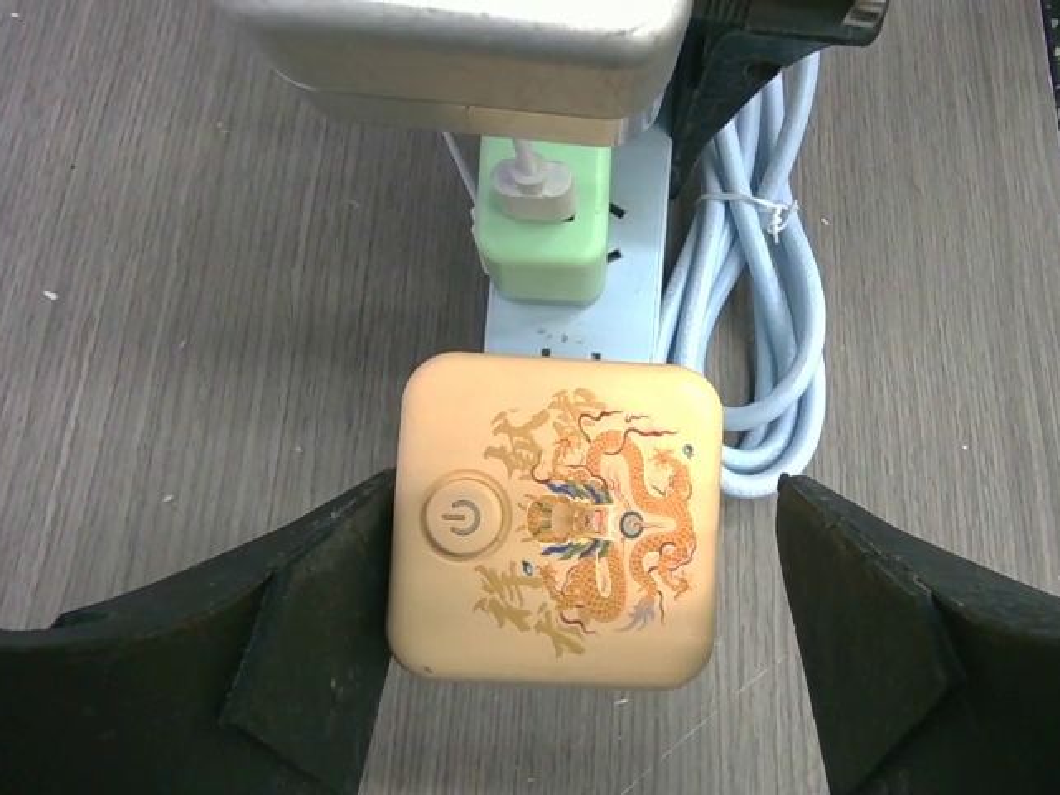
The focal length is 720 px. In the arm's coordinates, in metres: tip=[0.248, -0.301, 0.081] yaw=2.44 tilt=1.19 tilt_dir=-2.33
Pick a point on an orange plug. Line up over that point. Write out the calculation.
Orange plug: at (555, 517)
Where the gripper would land: (595, 487)
Error right in the picture ≈ -0.011 m
Error up in the picture ≈ -0.013 m
Picture right, in the arm's axes = (cos(yaw), sin(yaw)) = (cos(2.44), sin(2.44)) = (-0.764, 0.645)
Picture up, in the arm's axes = (-sin(yaw), cos(yaw)) = (-0.645, -0.764)
Move = error right × picture right + error up × picture up = -0.011 × (-0.764, 0.645) + (-0.013) × (-0.645, -0.764) = (0.017, 0.003) m
Goal = tip + move = (0.248, -0.301) + (0.017, 0.003) = (0.265, -0.298) m
Length of the move = √(0.017² + 0.003²) = 0.017 m
Lined up before the move (within 0.02 m)? 0.017 < 0.02, so yes
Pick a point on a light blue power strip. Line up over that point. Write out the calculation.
Light blue power strip: at (640, 216)
Where the gripper would land: (595, 487)
Error right in the picture ≈ 0.011 m
Error up in the picture ≈ 0.067 m
Picture right, in the arm's axes = (cos(yaw), sin(yaw)) = (cos(2.44), sin(2.44)) = (-0.764, 0.645)
Picture up, in the arm's axes = (-sin(yaw), cos(yaw)) = (-0.645, -0.764)
Move = error right × picture right + error up × picture up = 0.011 × (-0.764, 0.645) + 0.067 × (-0.645, -0.764) = (-0.052, -0.044) m
Goal = tip + move = (0.248, -0.301) + (-0.052, -0.044) = (0.196, -0.345) m
Length of the move = √((-0.052)² + (-0.044)²) = 0.068 m
Lined up before the move (within 0.02 m)? 0.068 ≥ 0.02, so no
